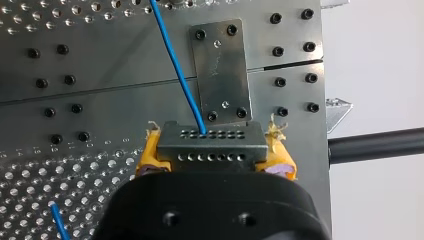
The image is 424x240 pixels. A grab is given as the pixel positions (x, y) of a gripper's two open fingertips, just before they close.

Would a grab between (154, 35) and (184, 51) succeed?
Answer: No

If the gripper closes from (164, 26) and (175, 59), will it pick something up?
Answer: No

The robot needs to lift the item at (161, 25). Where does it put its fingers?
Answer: [[157, 53], [183, 41]]

